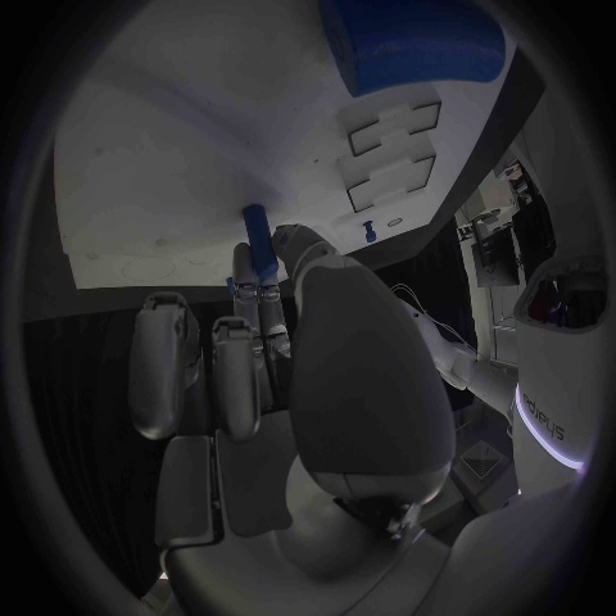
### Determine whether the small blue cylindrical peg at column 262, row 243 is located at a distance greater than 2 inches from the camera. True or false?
true

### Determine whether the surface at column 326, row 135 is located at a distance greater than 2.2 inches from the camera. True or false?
true

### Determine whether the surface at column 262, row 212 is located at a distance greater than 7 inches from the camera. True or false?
false

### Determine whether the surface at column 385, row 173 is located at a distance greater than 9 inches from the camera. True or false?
false

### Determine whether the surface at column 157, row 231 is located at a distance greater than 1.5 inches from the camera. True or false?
true

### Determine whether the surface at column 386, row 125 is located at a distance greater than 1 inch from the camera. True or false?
true

